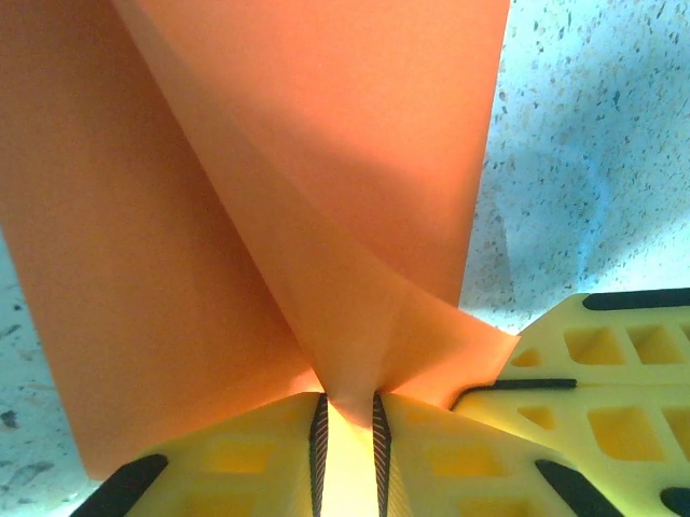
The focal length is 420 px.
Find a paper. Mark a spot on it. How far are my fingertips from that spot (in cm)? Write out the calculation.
Where the fingertips would meet: at (350, 412), depth: about 9.3 cm
Paper: at (271, 194), depth: about 7.6 cm
Ahead = object depth - fingertip depth = 7.6 - 9.3 = -1.7 cm
Right of the fingertips: about -1.5 cm
Down from the fingertips: about -4.6 cm
Straight-line distance = sqrt(ahead^2 + right^2 + down^2) = sqrt((-1.7)^2 + (-1.5)^2 + (-4.6)^2) = 5.1 cm
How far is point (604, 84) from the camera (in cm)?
12.6
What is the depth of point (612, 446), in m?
0.08
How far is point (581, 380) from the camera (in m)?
0.08
